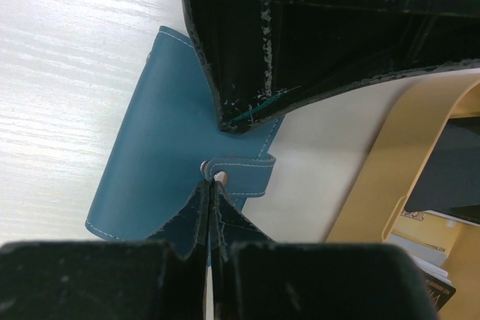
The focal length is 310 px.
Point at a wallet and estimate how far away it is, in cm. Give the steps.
Location: (173, 149)
Endpoints: (120, 127), (267, 183)
Span in pixels = sqrt((267 - 120)^2 + (183 - 127)^2) = 157 px
True span: about 8.1 cm
Distance from the camera = focal length * true span / span in pixels = 310 * 8.1 / 157 = 16.0 cm
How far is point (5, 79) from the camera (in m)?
0.141
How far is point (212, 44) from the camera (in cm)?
9.9
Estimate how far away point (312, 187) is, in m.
0.188
